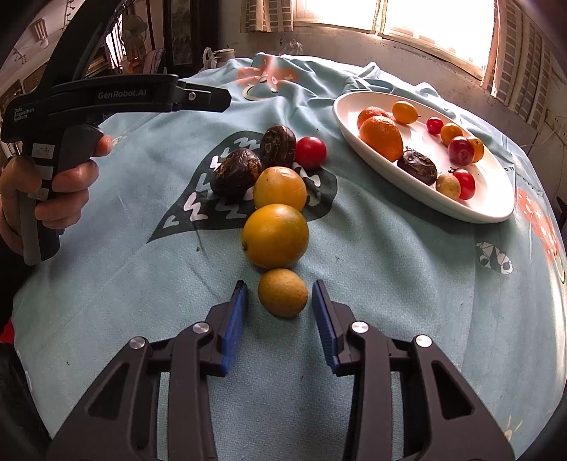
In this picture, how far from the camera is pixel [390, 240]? 13.3 cm.
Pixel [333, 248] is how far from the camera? 14.6 cm.
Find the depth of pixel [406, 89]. 29.7 cm.
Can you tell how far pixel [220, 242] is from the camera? 14.9 cm.
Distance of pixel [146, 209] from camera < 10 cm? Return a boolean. False
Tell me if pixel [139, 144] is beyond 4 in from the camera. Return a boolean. True
